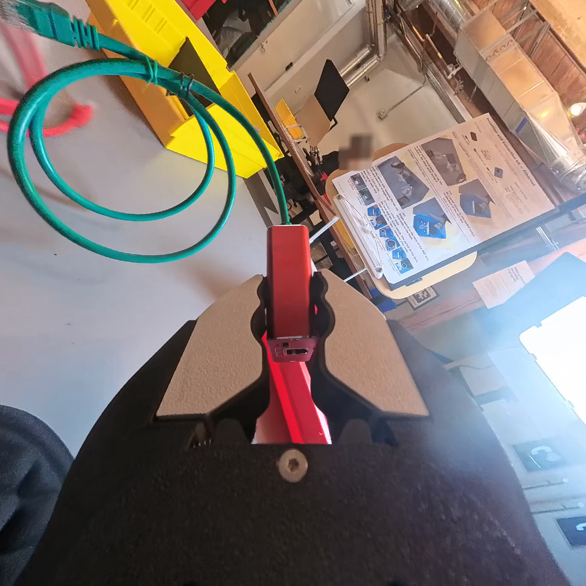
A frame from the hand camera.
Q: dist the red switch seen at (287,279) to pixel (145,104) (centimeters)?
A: About 37.2 centimeters apart.
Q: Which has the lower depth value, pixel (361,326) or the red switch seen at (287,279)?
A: Pixel (361,326), I think.
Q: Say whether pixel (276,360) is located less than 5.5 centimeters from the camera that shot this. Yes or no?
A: No
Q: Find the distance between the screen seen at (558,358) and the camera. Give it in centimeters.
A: 50.5 centimeters from the camera.
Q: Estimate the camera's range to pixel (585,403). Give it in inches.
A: 18.7 inches, roughly.
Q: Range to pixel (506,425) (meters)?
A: 3.801 meters from the camera.
